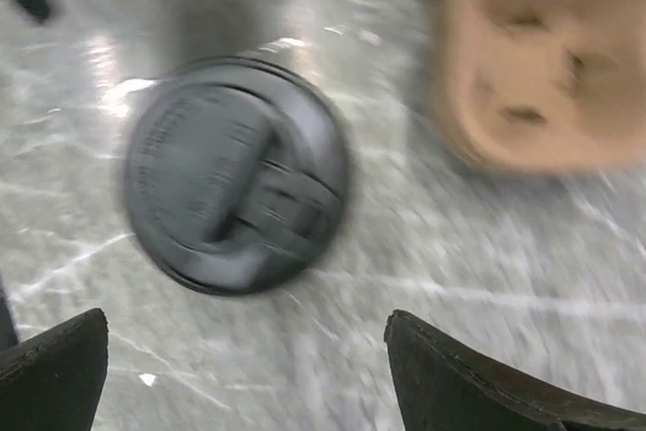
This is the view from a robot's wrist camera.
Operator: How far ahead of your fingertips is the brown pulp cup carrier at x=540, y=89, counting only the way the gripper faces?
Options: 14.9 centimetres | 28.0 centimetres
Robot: 14.9 centimetres
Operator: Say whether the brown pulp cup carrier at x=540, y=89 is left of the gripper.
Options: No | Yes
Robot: No
